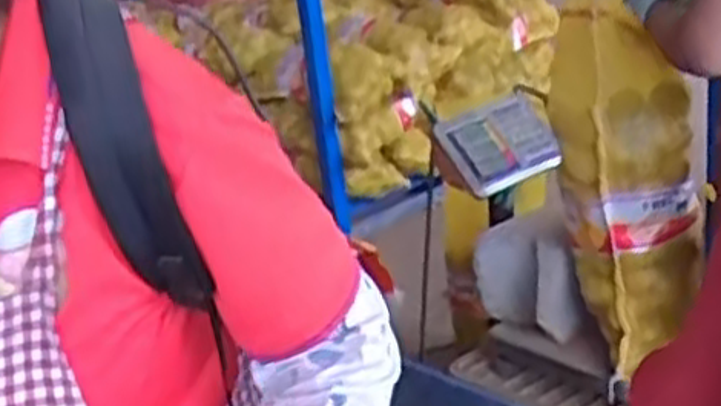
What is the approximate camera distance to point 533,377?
2.165m

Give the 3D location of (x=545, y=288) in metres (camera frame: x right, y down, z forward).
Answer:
(0.364, 0.169, 2.062)

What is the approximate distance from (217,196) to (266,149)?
6.2 cm

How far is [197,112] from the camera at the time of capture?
0.732 metres

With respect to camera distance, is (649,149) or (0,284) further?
(649,149)

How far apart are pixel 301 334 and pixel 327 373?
0.058 meters

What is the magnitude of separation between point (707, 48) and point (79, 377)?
99.8 cm

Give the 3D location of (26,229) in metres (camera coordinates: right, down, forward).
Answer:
(-0.230, 0.018, 0.735)

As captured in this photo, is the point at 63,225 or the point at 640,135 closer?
the point at 63,225

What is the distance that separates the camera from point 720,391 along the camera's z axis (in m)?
0.355

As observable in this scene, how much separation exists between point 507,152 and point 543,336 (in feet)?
1.256

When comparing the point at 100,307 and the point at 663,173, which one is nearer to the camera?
the point at 100,307

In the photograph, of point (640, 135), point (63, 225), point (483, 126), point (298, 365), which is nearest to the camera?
point (63, 225)

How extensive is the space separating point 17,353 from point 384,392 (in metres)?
0.273

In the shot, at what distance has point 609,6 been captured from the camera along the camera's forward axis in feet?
5.643

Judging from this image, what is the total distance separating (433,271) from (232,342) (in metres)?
2.137

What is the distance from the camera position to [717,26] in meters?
1.392

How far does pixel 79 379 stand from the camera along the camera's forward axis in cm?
74.1

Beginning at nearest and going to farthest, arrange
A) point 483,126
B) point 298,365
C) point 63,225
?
point 63,225 → point 298,365 → point 483,126

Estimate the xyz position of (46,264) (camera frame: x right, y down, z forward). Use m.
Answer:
(-0.215, 0.042, 0.730)

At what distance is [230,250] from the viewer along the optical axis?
79.9 cm

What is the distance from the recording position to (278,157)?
0.829 metres

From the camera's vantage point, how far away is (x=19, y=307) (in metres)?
0.738
